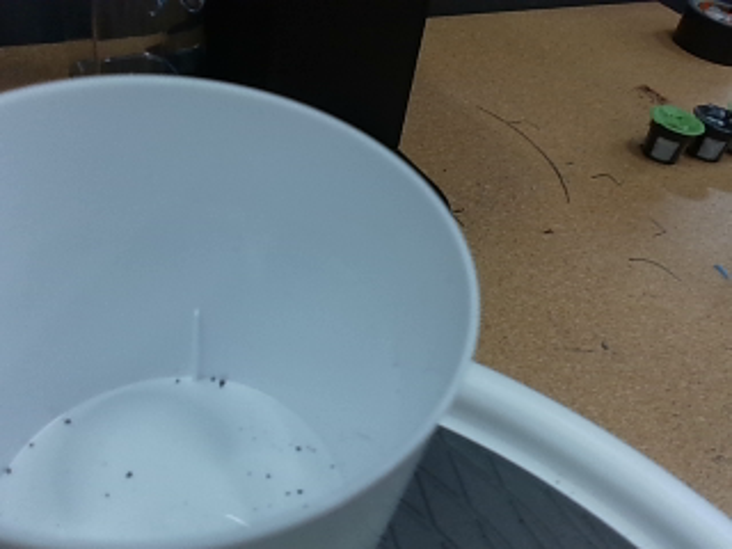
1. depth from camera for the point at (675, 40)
roughly 90 cm
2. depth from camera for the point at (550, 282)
roughly 50 cm
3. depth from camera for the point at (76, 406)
roughly 14 cm
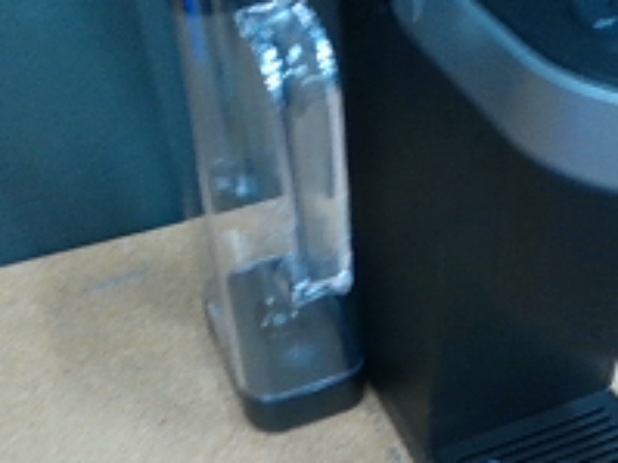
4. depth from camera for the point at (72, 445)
roughly 57 cm
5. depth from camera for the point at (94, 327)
roughly 64 cm
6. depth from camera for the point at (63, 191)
roughly 67 cm
